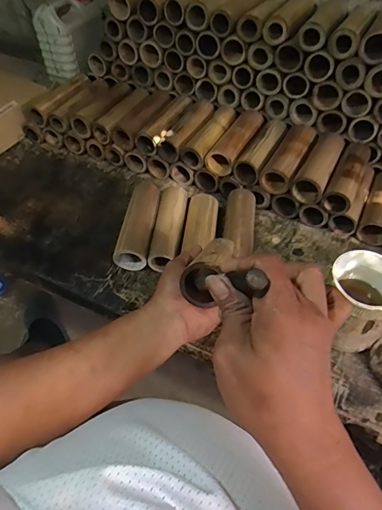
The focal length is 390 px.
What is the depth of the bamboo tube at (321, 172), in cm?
74.7
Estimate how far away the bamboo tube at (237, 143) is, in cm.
80.3
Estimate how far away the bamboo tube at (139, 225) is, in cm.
72.2
